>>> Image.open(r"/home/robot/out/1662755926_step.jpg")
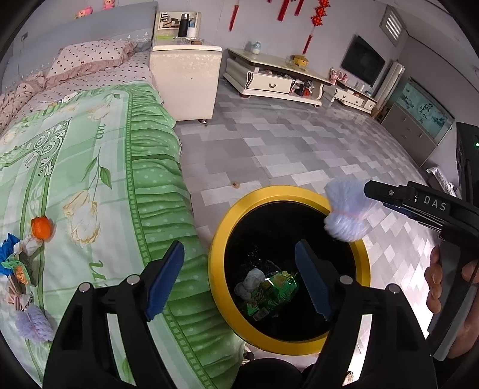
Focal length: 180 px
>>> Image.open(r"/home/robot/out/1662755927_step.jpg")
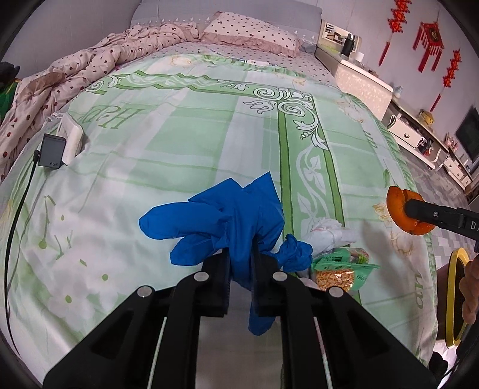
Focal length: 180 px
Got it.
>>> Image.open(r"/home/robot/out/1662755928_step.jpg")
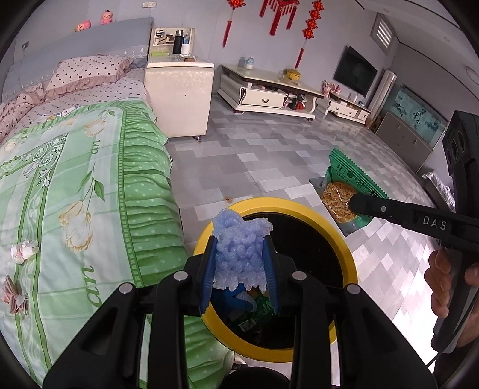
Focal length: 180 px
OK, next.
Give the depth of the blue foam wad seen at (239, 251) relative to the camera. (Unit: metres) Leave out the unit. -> 0.119
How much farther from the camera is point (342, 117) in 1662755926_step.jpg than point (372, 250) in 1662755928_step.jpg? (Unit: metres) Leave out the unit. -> 1.419
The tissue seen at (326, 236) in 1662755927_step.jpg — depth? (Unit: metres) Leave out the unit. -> 0.178
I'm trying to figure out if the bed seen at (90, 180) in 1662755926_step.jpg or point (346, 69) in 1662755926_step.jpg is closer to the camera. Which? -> bed seen at (90, 180) in 1662755926_step.jpg
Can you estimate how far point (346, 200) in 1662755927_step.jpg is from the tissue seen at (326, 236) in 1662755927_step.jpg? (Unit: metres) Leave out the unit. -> 0.111
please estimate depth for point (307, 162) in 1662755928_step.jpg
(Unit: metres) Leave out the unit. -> 1.542
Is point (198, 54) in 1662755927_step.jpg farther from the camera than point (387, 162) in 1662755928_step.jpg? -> nope
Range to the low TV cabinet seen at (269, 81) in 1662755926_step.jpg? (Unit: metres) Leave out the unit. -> 1.706
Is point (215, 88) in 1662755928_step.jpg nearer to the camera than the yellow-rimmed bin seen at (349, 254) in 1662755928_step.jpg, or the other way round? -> yellow-rimmed bin seen at (349, 254) in 1662755928_step.jpg
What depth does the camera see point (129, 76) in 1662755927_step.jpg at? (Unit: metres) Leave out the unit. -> 0.404
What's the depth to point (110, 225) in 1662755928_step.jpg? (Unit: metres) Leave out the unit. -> 0.244
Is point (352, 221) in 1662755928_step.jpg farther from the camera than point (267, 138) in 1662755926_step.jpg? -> nope
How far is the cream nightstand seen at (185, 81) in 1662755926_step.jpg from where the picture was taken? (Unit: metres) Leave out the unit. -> 0.978
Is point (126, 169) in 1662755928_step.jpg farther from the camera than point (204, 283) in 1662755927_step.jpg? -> yep
